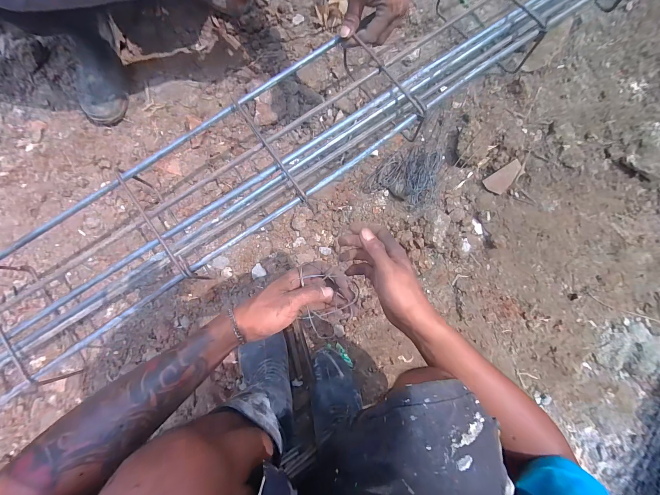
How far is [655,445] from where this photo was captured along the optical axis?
0.57 meters

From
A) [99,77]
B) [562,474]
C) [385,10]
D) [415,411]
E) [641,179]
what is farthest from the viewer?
[641,179]

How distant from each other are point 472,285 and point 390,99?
42.6cm

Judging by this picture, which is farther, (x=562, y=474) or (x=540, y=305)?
(x=540, y=305)

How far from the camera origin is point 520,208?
0.63m

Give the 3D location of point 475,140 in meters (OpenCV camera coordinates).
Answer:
(0.314, -0.231, 0.602)

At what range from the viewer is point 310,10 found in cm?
68.3

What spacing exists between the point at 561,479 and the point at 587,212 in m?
0.61

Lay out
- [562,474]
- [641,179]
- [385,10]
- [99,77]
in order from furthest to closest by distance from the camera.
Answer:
1. [641,179]
2. [99,77]
3. [385,10]
4. [562,474]

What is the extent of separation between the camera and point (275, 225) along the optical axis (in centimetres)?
63.5

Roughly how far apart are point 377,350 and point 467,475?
1.378 ft

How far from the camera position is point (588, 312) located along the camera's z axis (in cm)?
60.8

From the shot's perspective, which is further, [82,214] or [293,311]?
[82,214]

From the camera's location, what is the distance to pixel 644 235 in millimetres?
635

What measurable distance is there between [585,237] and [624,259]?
0.308 feet

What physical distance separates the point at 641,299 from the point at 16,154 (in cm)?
142.8

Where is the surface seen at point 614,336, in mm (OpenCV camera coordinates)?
(611, 191, 598)

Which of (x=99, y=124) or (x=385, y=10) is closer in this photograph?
(x=385, y=10)

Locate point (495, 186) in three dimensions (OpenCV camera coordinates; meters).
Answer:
(0.378, -0.141, 0.638)

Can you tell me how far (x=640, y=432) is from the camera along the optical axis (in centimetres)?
58.0

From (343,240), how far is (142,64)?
26.81 inches

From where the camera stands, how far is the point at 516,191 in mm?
642

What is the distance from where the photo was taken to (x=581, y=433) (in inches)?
23.15
